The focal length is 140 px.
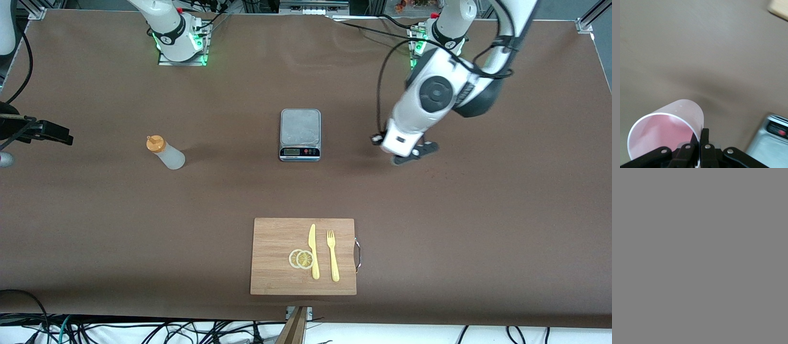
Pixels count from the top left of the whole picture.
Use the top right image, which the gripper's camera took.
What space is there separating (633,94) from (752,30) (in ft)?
1.057

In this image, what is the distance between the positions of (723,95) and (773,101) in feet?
0.414

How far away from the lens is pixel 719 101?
33.7 centimetres

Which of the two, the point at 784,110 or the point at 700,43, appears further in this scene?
the point at 784,110

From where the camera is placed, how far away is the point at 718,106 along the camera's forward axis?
0.341 metres

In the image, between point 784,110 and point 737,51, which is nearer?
point 737,51

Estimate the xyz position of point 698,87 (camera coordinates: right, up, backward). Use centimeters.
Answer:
(-1.2, -0.9, -33.1)

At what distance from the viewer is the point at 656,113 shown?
142mm

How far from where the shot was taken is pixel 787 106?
33.0 cm

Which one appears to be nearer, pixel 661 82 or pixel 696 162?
pixel 696 162

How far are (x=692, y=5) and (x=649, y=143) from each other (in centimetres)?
26.6

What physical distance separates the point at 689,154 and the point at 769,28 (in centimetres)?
29.4

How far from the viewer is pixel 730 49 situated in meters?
0.303

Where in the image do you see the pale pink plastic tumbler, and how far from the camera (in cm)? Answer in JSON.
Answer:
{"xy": [666, 131], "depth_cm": 20.8}

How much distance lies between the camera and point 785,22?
0.920ft

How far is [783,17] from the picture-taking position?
0.903 feet

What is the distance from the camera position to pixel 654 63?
32.2 cm

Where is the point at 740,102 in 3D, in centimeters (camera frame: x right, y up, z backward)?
(9.1, -4.6, -33.5)
